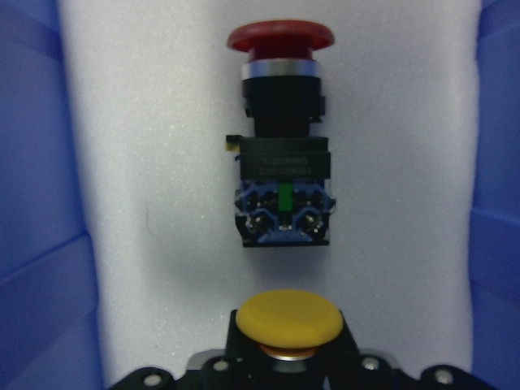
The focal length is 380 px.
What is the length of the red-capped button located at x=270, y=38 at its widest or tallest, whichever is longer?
About 0.037 meters

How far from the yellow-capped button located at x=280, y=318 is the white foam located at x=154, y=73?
About 0.111 meters

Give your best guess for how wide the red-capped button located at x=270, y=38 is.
About 0.012 meters

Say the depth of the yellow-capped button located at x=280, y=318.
About 0.136 meters

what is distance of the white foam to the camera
About 0.157 meters

